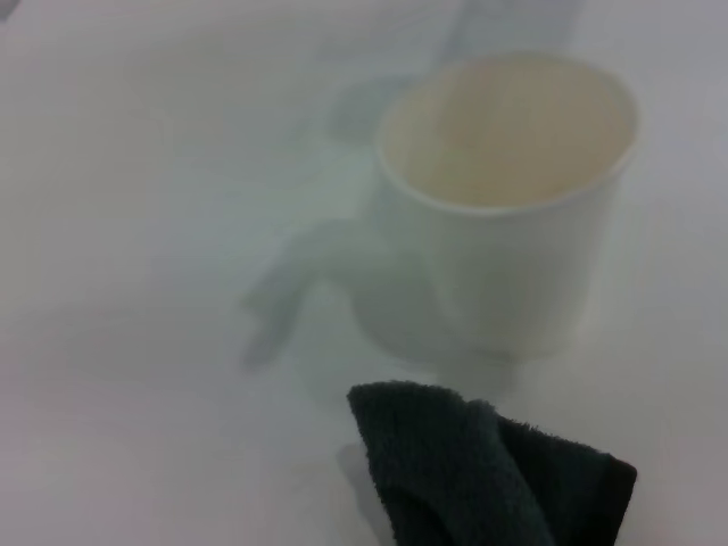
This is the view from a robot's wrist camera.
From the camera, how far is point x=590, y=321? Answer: 241 millimeters
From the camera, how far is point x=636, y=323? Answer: 237 millimeters
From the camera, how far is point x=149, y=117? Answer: 373 millimeters
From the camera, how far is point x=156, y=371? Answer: 263 millimeters
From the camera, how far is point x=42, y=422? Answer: 257 millimeters
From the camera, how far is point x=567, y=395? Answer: 225 millimeters
